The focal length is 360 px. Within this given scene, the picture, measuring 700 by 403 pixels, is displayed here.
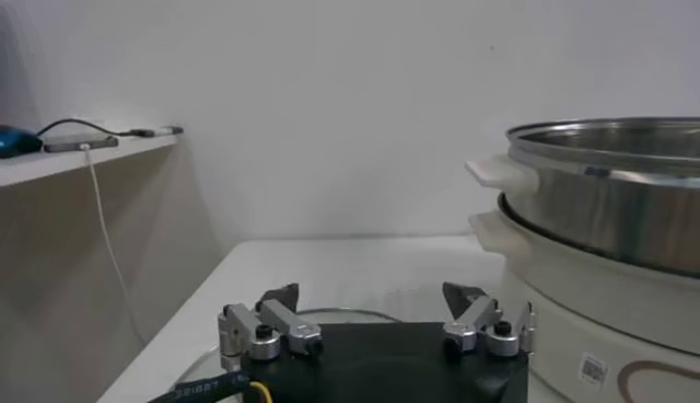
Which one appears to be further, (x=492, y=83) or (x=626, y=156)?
(x=492, y=83)

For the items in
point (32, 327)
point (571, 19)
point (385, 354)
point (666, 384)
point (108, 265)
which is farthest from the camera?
point (32, 327)

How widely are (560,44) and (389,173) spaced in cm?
34.2

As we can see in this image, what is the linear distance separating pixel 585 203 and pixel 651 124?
0.257 m

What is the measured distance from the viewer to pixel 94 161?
1.524ft

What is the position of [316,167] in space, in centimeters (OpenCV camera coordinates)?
(-6.7, -6.9, 65.6)

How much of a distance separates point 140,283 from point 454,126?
702 mm

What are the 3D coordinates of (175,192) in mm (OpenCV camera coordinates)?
(-342, -24, 687)

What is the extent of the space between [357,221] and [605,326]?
0.456 m

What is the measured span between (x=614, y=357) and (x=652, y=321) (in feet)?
0.130

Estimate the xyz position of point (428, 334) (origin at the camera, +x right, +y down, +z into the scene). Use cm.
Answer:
(3.7, 6.4, 17.6)

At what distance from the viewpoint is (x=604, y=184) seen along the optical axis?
0.783 ft

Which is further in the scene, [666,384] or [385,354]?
[666,384]

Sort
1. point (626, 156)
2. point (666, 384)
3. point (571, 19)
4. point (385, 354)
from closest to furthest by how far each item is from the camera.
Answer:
point (385, 354) → point (626, 156) → point (666, 384) → point (571, 19)

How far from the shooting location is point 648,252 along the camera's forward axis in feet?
0.753

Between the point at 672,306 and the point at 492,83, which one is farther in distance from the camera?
the point at 492,83

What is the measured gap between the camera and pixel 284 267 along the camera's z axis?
1.908 ft

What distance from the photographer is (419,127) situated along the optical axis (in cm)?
62.3

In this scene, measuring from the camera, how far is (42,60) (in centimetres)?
63.5

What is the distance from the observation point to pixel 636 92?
581mm

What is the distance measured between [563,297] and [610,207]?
8.9cm

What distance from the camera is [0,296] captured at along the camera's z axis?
783 mm

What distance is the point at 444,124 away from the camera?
618 millimetres
